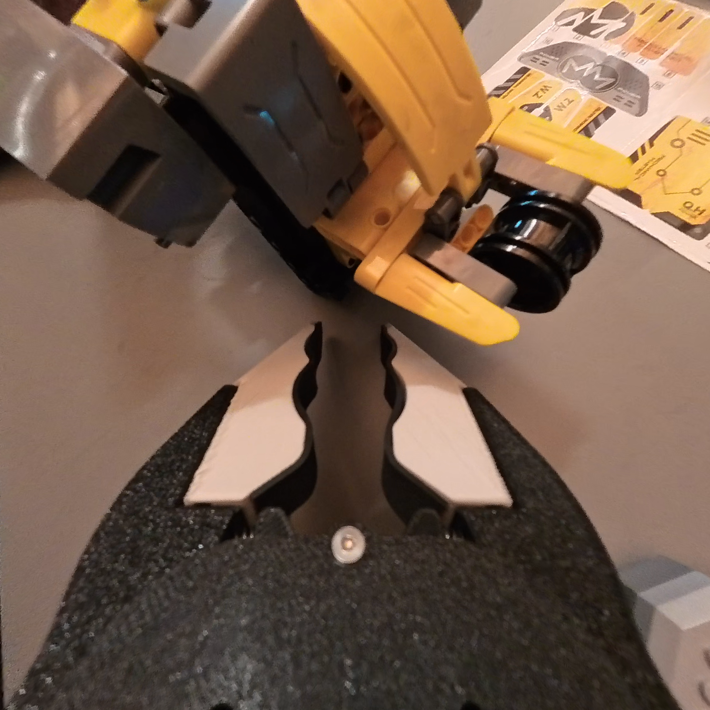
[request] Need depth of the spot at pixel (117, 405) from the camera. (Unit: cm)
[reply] 18.0
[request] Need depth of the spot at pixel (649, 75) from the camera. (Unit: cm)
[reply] 16.1
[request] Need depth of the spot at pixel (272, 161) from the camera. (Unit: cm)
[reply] 6.1
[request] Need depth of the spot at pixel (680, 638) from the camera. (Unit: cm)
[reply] 8.2
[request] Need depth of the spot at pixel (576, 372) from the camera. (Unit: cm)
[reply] 13.3
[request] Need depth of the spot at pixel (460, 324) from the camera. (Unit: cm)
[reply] 8.0
